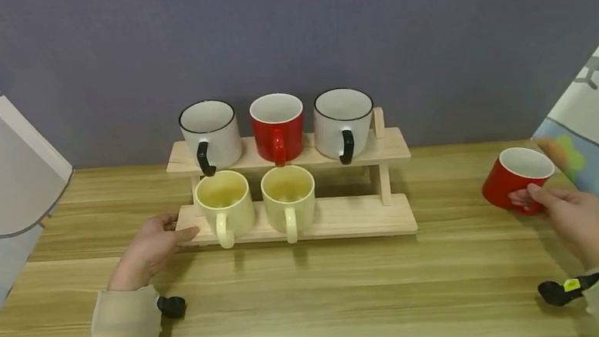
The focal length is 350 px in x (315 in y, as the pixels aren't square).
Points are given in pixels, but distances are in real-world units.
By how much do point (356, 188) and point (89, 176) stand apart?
0.570 metres

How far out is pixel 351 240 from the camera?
60.7cm

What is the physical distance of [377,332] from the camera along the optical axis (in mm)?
503

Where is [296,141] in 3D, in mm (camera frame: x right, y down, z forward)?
(-6, -49, 559)

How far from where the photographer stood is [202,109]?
50.7cm

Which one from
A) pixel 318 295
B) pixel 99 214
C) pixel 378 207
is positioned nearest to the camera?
pixel 318 295

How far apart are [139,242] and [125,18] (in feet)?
1.136

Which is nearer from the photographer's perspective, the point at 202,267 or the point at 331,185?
the point at 202,267

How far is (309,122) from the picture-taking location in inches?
23.47

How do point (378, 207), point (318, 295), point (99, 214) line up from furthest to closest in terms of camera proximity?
point (99, 214), point (378, 207), point (318, 295)

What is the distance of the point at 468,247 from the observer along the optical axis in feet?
1.948

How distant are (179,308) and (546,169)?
61.8 centimetres

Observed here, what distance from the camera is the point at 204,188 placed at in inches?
21.27

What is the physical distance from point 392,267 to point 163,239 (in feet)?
1.161

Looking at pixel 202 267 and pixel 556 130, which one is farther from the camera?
pixel 556 130

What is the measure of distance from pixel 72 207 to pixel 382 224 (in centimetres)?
58.6

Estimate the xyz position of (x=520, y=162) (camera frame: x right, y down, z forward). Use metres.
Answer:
(0.358, -0.012, 0.597)

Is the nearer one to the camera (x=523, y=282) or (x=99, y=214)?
(x=523, y=282)

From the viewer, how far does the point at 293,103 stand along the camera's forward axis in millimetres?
521

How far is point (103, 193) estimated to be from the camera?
0.696 meters

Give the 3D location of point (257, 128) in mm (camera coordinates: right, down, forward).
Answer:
(-64, -68, 529)

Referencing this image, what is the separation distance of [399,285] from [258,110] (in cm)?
35.9

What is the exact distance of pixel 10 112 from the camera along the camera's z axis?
0.562m
